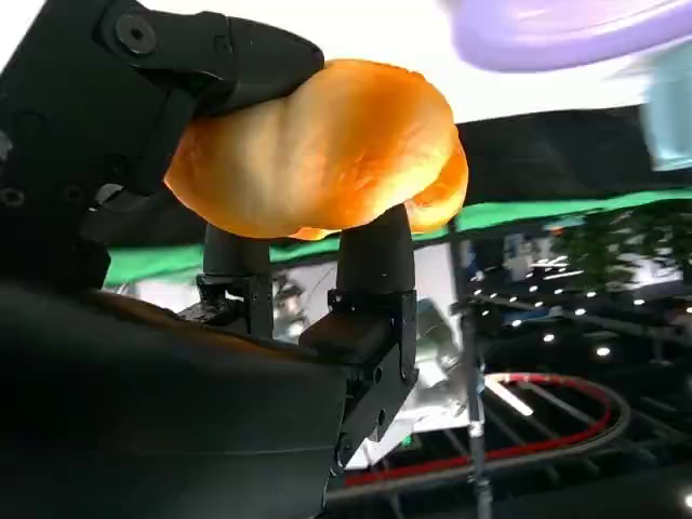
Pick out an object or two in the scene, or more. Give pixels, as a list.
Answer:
- golden bread (325, 151)

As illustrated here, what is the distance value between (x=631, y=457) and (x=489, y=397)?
5.066 feet

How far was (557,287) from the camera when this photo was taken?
4.442 meters

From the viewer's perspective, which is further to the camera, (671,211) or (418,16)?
(671,211)

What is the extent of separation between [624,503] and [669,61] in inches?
150.51

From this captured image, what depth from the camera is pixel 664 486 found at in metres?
3.127

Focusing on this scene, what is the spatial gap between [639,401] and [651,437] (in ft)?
2.178

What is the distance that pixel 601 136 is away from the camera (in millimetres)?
806

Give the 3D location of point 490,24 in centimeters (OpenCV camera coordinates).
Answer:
(7.8, -13.0, 22.7)

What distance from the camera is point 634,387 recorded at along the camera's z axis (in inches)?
173.87

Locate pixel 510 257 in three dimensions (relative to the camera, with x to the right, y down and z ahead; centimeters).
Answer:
(174.6, -5.9, 449.3)

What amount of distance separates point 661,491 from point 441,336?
2.941 meters

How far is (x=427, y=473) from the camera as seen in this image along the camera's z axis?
337.2 cm

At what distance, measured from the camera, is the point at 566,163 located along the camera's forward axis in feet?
2.662

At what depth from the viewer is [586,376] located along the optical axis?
15.248 ft

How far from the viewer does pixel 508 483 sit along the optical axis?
12.243 ft
